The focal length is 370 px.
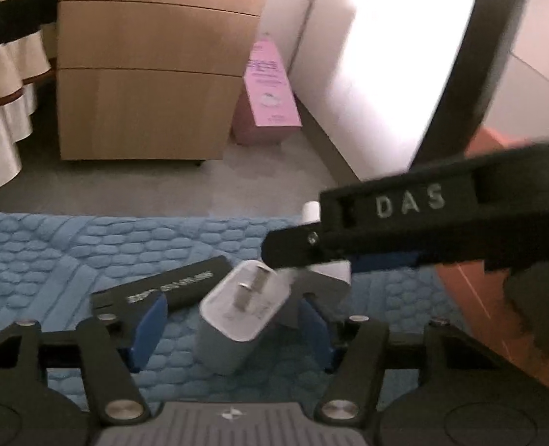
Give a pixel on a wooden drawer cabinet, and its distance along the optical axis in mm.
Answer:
(156, 39), 638 mm

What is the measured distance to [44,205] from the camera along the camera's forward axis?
0.69 metres

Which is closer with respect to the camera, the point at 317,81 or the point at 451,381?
the point at 451,381

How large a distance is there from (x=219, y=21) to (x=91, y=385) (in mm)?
740

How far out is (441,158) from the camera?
280 millimetres

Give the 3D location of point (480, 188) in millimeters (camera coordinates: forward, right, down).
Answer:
(92, 58, -9)

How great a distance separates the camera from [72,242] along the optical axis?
20.1 cm

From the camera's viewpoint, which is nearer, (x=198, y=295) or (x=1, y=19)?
(x=198, y=295)

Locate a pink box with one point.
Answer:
(269,93)

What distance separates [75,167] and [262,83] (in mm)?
577

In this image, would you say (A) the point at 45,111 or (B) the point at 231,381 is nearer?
(B) the point at 231,381

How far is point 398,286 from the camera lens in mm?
253

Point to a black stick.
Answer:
[161,292]

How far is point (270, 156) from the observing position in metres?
1.09

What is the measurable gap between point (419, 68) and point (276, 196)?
49.1 centimetres

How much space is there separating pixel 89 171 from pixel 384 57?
0.80m

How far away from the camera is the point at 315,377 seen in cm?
18.8

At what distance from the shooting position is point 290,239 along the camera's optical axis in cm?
15.9

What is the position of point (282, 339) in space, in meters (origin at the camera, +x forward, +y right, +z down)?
(0.200, 0.005, 0.065)

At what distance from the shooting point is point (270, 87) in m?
1.04

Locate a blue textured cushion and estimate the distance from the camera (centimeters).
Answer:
[48, 250], 19.1 centimeters
